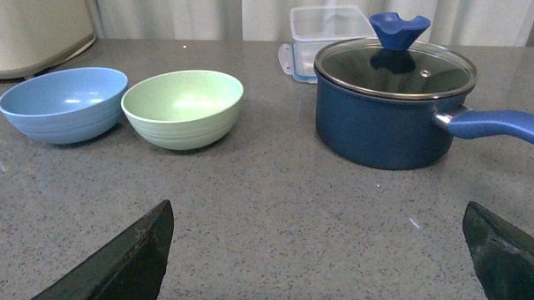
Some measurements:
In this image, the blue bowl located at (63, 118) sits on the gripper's left.
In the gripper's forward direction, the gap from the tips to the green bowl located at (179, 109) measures 33cm.
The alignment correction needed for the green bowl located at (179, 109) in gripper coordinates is 14cm to the left and 13cm down.
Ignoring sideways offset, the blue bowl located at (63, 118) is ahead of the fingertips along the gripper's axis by 24cm.
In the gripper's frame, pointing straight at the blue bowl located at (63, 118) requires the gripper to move down.
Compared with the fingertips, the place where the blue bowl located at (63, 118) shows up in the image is higher.
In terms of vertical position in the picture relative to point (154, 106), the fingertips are further down.
